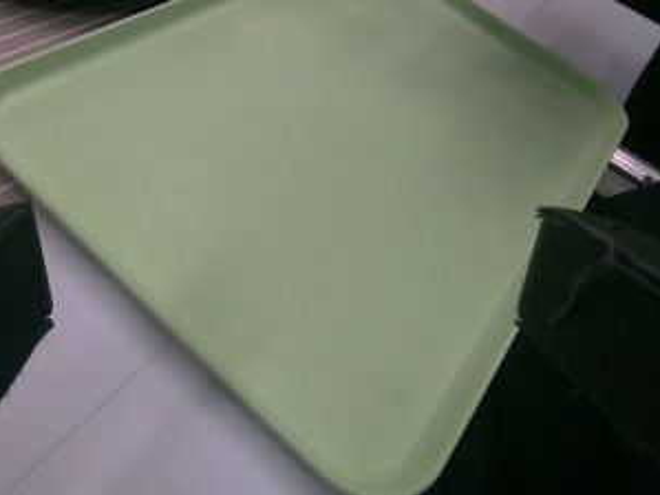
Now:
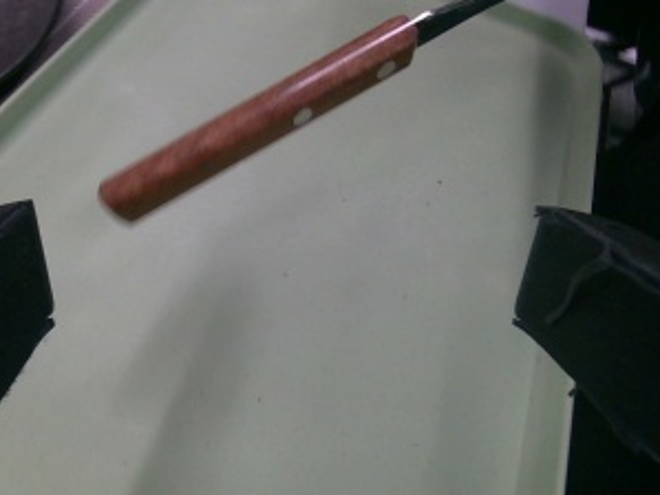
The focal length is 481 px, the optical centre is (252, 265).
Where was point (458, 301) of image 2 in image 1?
[457, 235]
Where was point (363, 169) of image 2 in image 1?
[410, 131]
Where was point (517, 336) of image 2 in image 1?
[497, 273]
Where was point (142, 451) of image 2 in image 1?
[196, 236]
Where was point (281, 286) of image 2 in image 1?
[325, 179]
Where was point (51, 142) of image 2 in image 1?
[187, 41]
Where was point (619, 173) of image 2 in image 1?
[617, 201]
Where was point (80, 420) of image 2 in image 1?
[159, 204]
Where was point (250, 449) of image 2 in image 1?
[272, 264]
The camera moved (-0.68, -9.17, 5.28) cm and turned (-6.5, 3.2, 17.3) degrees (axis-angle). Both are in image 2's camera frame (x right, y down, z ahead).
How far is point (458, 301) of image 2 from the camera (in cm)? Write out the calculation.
Same point in image 1: (457, 235)
Lens distortion: small
With the camera's turn undone = (457, 235) rotated by (6.5, -3.2, -17.3) degrees = (404, 126)
Shift in y = 126 − 301 = -175 px
Pixels from centre = 126 − 265 = -139 px
Depth = (focal length × move down − pixels from centre × move ahead) / shift = (481 × (-9.17) − (-139) × 5.28) / (-175) = (-4410.77 − (-733.92)) / (-175) = -3676.85 / (-175) = 21.0 cm
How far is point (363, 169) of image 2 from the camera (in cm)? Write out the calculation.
Same point in image 1: (410, 131)
Lens distortion: small
With the camera's turn undone = (410, 131) rotated by (6.5, -3.2, -17.3) degrees = (331, 34)
Shift in y = 34 − 169 = -135 px
Pixels from centre = 34 − 265 = -231 px
Depth = (focal length × move down − pixels from centre × move ahead) / shift = (481 × (-9.17) − (-231) × 5.28) / (-135) = (-4410.77 − (-1219.68)) / (-135) = -3191.09 / (-135) = 23.6 cm
